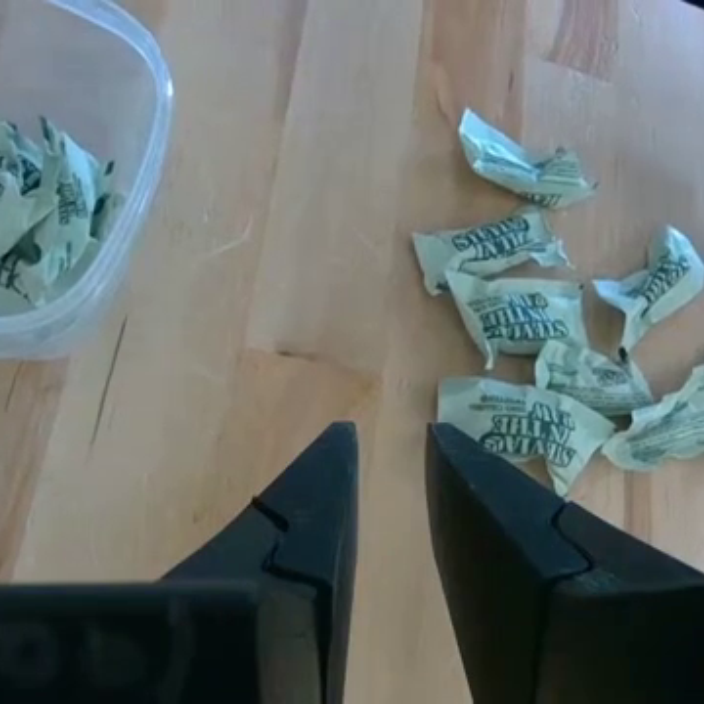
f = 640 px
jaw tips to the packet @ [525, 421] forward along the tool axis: 75 mm
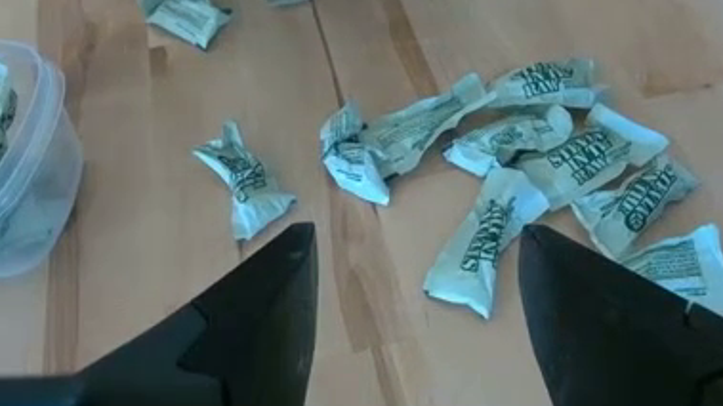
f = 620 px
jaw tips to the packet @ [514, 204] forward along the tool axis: 118 mm
